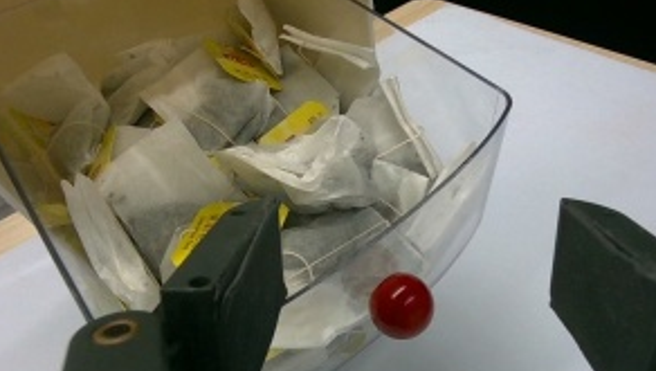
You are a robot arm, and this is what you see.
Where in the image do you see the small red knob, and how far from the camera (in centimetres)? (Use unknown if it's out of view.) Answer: (403,304), 12.4 centimeters
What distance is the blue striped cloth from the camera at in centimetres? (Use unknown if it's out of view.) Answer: unknown
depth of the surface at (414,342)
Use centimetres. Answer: about 25.1 centimeters
